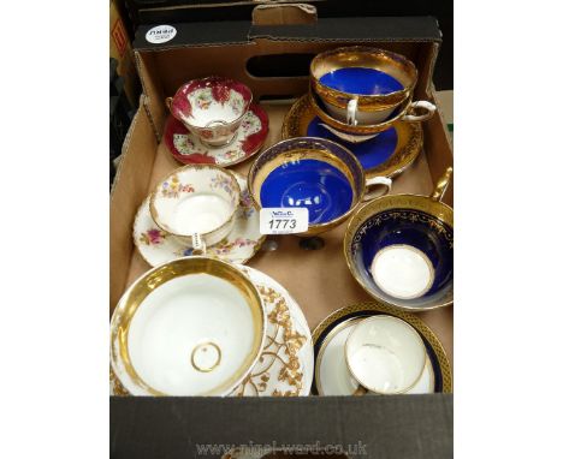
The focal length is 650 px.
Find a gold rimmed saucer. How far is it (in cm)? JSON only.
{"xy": [366, 151], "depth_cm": 57.8}
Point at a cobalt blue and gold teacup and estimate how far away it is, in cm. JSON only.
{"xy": [313, 180], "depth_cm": 54.9}
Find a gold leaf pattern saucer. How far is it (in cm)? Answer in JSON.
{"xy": [278, 346], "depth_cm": 46.6}
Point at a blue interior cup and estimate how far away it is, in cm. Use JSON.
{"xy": [403, 250], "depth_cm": 52.1}
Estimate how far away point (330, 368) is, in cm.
47.0
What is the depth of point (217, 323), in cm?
46.2
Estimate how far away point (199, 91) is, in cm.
61.0
